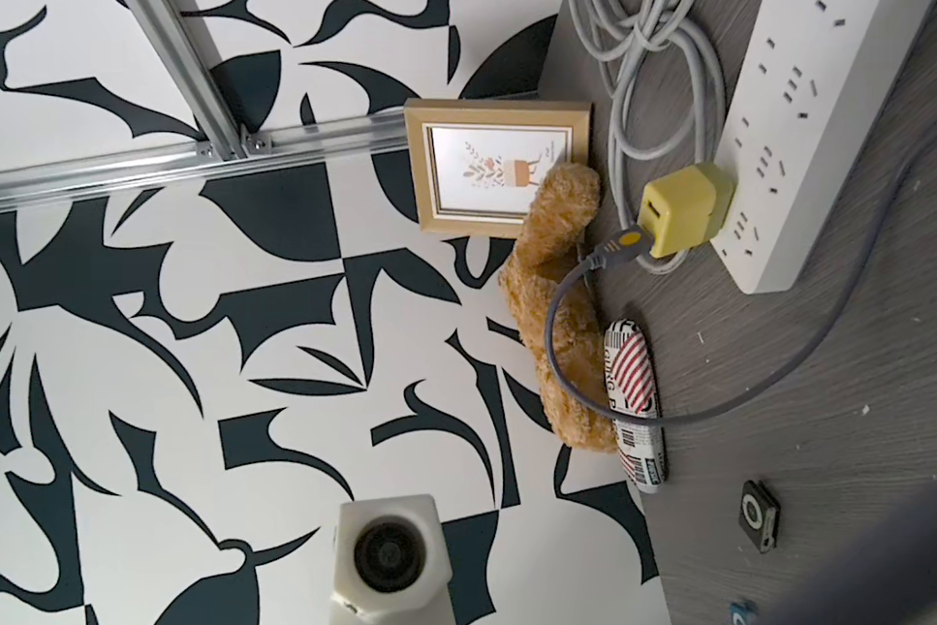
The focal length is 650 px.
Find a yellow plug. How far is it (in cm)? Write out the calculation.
Pixel: (690, 198)
Edges: (641, 225), (733, 190)
Size in the image = √((733 − 641)² + (225 − 190)²) = 98 px
Actual size ≈ 5.4 cm
Distance = focal length × actual size ÷ size in the image = 650 × 5.4 ÷ 98 = 35.8 cm
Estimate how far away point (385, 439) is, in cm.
78.1
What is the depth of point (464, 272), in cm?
83.6
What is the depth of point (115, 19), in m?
0.603
